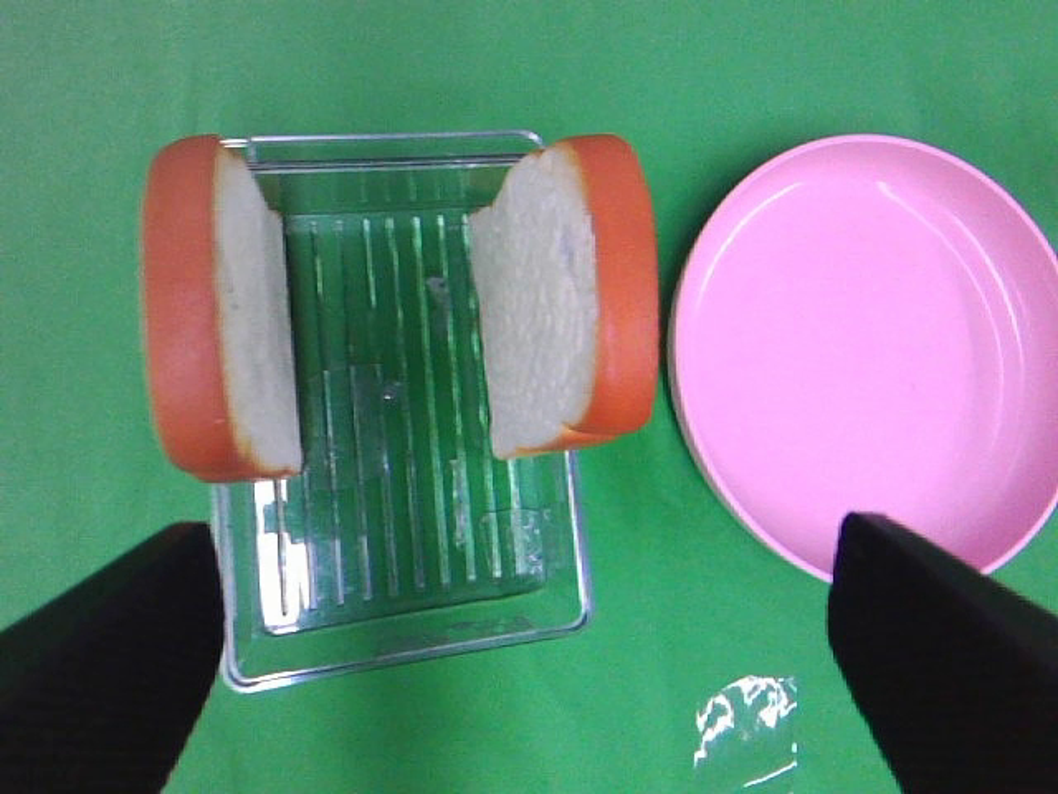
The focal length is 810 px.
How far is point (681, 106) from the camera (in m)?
0.40
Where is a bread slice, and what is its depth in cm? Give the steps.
Position in the image: (215, 263)
Edges: (200, 136), (230, 480)
Apparent span = √((230 − 200)² + (480 − 136)²) = 345 px
Physical span ≈ 9.7 cm
Distance from the camera = focal length × physical span ÷ apparent span = 810 × 9.7 ÷ 345 = 22.8 cm
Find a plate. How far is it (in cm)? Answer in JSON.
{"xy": [865, 330], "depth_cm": 40.0}
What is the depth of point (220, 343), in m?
0.21
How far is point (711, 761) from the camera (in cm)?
36.5
